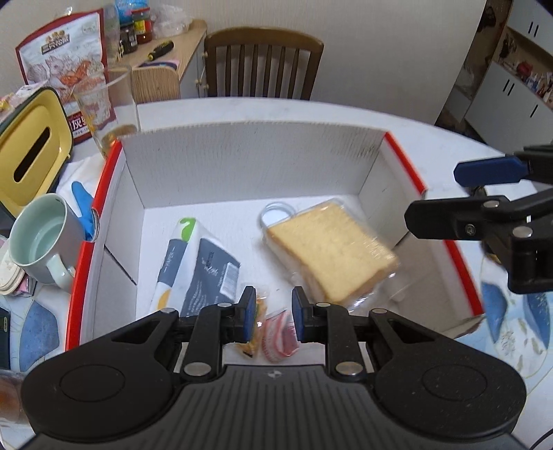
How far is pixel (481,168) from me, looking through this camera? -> That's 5.2 in.
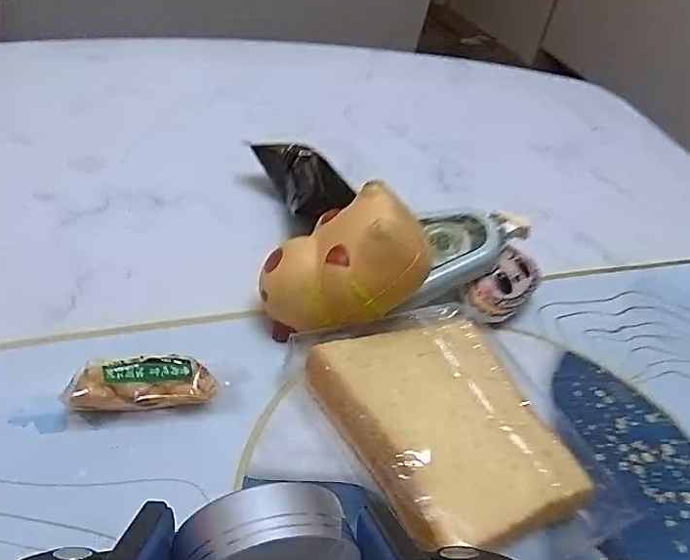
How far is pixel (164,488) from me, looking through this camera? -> That's 9.8 in.
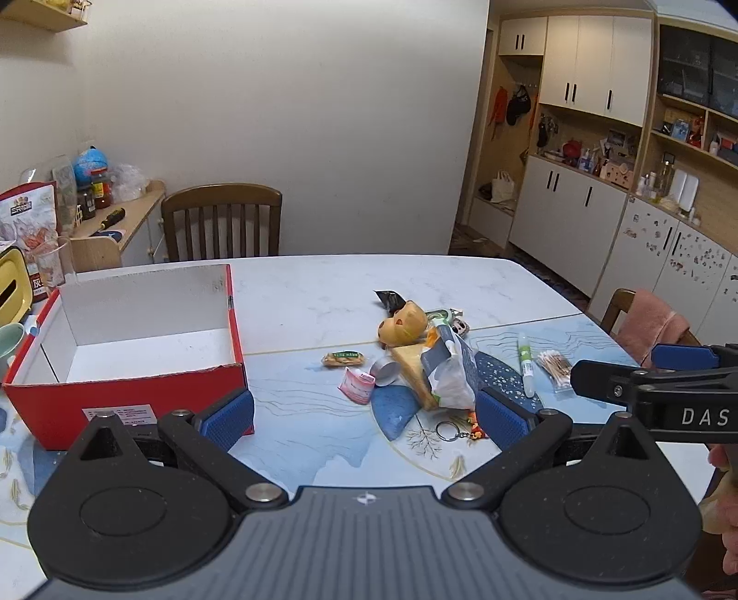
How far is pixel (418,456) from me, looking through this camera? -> That's 13.8 in.
